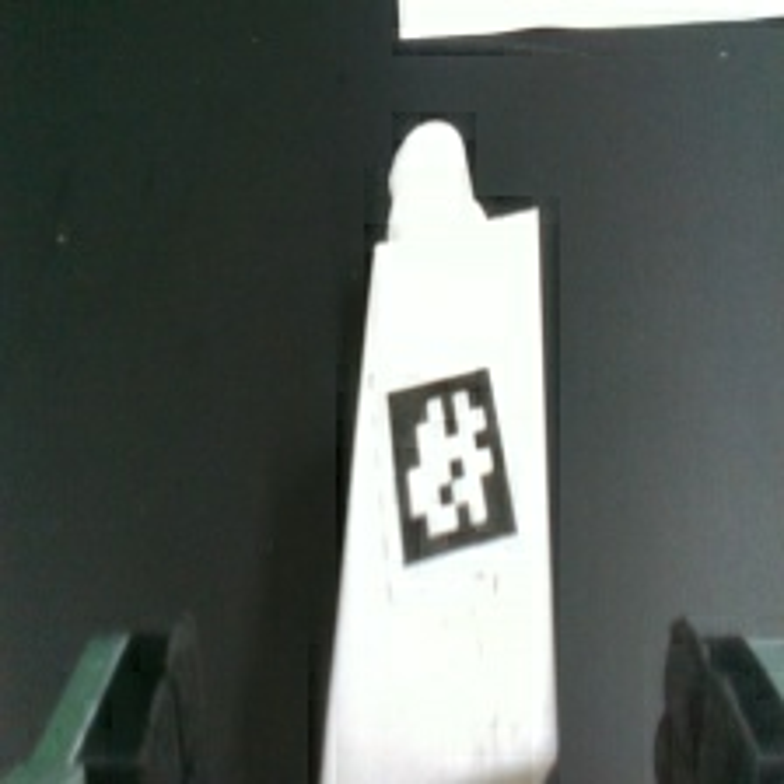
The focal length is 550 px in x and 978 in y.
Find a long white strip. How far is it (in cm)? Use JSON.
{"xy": [446, 666], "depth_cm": 9.2}
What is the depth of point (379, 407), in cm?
10.9
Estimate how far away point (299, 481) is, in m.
0.139
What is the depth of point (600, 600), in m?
0.129
